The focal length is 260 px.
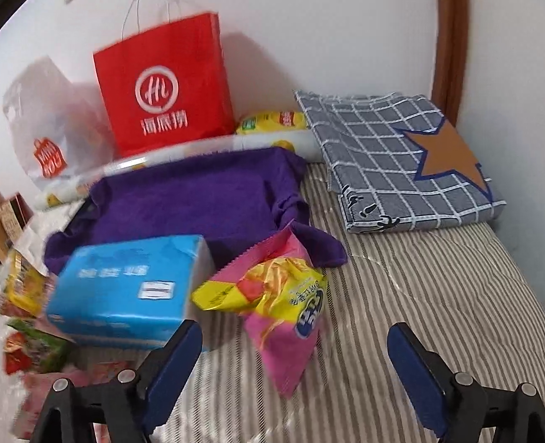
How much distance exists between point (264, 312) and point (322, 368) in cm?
6.7

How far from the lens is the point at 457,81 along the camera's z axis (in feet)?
1.317

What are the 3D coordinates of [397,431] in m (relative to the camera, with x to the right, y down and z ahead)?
(0.085, 0.142, 0.118)

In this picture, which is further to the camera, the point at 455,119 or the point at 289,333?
the point at 455,119

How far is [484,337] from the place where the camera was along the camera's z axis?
159mm

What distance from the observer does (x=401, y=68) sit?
0.450 metres

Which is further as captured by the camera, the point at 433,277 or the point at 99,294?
the point at 433,277

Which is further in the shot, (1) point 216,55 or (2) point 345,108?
(2) point 345,108

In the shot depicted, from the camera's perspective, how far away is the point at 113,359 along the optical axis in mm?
178

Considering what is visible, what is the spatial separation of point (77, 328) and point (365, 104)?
21.12 inches

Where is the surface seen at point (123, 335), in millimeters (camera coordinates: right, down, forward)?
(-121, 85, 166)

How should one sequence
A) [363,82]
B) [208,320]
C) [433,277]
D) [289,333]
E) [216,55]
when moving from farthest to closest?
[363,82], [216,55], [433,277], [208,320], [289,333]

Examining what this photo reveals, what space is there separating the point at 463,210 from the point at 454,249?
0.063 metres

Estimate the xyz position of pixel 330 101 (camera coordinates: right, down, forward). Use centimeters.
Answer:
(10.1, -22.2, 42.9)

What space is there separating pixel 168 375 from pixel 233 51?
544mm

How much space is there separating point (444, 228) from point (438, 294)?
0.372 ft

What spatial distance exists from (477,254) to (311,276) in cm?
22.9

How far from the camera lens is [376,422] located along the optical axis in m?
0.127

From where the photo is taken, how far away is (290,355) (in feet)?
0.496

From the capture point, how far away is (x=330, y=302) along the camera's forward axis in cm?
21.2

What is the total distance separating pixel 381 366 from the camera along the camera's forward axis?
0.529 feet

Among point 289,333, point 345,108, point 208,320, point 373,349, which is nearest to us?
point 289,333

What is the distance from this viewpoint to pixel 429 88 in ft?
1.550
